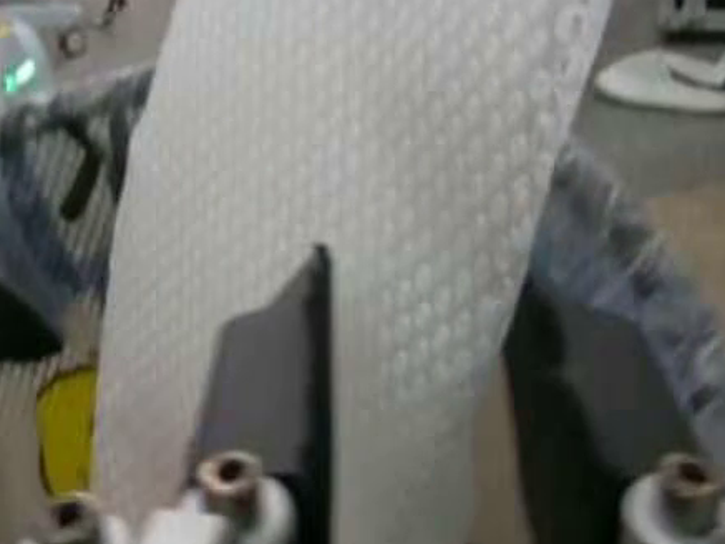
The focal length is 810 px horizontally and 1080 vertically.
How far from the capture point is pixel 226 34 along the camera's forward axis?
156 mm

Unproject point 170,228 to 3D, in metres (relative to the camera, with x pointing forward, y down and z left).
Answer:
(0.164, -0.007, 0.039)

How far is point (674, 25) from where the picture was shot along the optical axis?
1.734 meters

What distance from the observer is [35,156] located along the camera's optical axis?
239 millimetres

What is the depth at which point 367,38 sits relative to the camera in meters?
0.134

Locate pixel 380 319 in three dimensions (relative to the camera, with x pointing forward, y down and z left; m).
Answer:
(0.126, 0.006, -0.003)

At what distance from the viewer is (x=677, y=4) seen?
173.0 cm

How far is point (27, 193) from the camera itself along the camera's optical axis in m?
0.240

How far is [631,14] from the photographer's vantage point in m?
1.928

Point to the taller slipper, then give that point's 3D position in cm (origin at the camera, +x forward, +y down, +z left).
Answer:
(390, 52), at (13.0, -2.6, -0.4)

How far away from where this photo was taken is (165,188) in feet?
0.546
